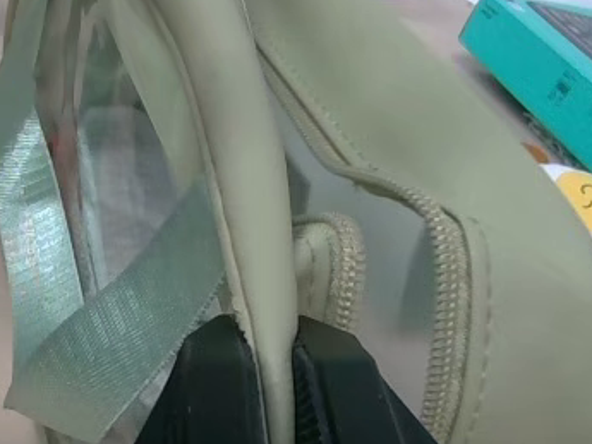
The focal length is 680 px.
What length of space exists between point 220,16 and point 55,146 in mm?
90

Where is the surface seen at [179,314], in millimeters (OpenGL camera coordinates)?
(-19, -15, -108)

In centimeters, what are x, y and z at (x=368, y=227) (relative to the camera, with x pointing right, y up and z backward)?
(1.1, -0.1, -11.2)

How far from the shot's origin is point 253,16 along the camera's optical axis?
0.149 metres

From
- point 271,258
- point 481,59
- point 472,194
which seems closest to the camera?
point 271,258

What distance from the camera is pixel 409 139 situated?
127 mm

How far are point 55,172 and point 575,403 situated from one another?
0.138 m

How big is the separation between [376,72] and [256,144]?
0.048m

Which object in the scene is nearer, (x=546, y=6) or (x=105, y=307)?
(x=105, y=307)

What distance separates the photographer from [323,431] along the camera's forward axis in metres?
0.069

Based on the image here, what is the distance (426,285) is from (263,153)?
0.030 m

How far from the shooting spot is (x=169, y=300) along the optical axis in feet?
0.365

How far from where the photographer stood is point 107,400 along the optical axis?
0.132 meters

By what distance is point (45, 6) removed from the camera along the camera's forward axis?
0.580 feet

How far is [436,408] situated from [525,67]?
0.480 m

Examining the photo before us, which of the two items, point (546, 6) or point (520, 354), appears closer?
point (520, 354)

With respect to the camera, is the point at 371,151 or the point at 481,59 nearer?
the point at 371,151

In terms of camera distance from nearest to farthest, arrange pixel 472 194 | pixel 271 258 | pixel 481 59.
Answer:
pixel 271 258 < pixel 472 194 < pixel 481 59

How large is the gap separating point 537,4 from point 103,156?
1.609ft

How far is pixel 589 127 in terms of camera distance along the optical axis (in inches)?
18.77

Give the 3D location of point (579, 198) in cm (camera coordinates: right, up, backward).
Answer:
(14.2, 1.1, -37.2)

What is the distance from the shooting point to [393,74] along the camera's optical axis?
138 mm

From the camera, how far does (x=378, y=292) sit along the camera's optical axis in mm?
106
